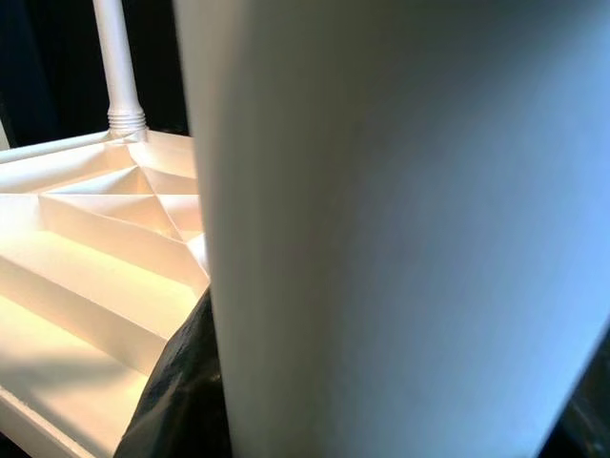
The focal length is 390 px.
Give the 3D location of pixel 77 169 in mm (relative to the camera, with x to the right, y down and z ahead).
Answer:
(-249, -62, 421)

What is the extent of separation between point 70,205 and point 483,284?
1.038 feet

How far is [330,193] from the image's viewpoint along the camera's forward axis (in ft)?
0.155

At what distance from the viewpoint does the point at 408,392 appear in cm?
5.5

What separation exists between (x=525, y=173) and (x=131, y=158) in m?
0.487

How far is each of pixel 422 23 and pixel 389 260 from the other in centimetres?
2.7

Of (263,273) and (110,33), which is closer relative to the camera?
(263,273)

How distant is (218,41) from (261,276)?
30mm

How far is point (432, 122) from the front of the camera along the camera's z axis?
1.70 inches

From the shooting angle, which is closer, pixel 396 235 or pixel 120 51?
pixel 396 235

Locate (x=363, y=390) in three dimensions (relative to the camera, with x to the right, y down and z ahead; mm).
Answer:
(9, 24, 56)

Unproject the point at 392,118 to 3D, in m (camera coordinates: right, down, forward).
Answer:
(0.010, -0.012, 0.043)

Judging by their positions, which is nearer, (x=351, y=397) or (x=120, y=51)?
(x=351, y=397)

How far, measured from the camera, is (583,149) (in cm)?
4.3

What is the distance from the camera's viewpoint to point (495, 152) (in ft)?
0.144

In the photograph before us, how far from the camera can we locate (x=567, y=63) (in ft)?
0.132

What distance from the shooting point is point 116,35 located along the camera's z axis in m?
0.463

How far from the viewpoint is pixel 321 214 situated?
48 mm

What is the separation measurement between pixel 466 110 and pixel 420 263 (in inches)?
0.75

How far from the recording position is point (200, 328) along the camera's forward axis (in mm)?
67
